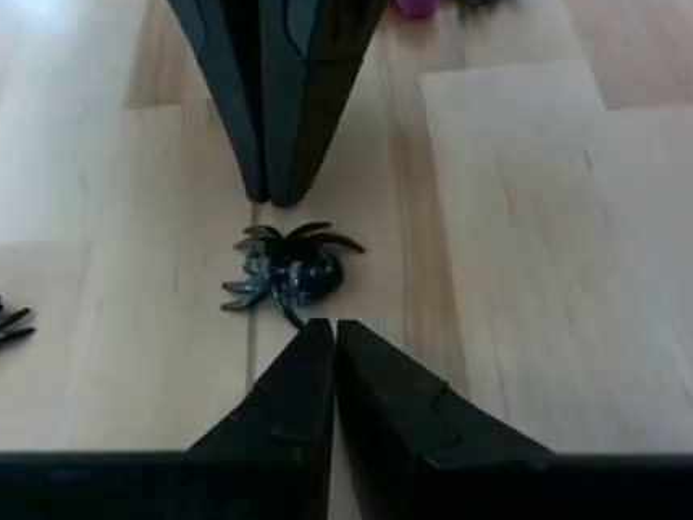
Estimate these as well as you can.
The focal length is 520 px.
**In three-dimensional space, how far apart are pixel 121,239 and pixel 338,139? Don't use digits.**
six centimetres

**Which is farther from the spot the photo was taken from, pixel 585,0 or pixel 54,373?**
pixel 585,0

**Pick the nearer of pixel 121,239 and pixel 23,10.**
pixel 121,239

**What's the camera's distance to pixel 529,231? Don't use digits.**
twelve centimetres

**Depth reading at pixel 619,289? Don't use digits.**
eleven centimetres

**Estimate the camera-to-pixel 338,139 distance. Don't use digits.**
fourteen centimetres

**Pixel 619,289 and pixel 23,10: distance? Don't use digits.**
twenty-one centimetres

